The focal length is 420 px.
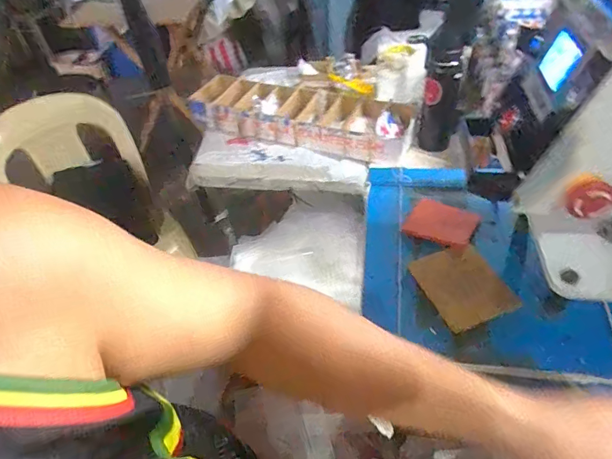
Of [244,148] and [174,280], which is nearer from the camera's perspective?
[174,280]

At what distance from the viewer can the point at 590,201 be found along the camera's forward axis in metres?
0.358

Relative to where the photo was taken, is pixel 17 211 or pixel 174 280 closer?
pixel 17 211

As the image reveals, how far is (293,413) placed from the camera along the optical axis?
54.06 inches

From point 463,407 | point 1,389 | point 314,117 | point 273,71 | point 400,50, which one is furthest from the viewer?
point 273,71

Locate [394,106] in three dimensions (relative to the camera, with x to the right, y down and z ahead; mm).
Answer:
(235, -328, 1122)

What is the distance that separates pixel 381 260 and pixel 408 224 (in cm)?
7.7

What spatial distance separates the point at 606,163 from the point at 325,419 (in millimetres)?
1204

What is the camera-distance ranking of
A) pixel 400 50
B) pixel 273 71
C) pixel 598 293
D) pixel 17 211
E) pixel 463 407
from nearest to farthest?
pixel 17 211
pixel 463 407
pixel 598 293
pixel 400 50
pixel 273 71

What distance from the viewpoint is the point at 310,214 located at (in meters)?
1.445

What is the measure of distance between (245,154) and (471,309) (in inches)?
31.04

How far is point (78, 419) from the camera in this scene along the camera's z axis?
176mm

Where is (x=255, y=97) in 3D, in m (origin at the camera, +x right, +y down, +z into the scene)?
(-0.146, -0.383, 1.215)

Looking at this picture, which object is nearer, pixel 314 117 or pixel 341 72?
pixel 314 117

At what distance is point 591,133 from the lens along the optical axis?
341 millimetres

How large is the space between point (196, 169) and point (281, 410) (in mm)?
828

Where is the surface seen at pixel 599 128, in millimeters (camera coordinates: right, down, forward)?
(233, -80, 337)

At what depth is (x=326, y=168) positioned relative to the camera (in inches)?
41.93

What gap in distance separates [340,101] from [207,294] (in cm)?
92.7

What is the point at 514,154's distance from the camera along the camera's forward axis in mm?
408

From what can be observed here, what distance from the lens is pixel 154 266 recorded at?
28.3 cm

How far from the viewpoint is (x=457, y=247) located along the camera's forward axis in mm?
576

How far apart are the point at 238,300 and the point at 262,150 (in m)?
0.865
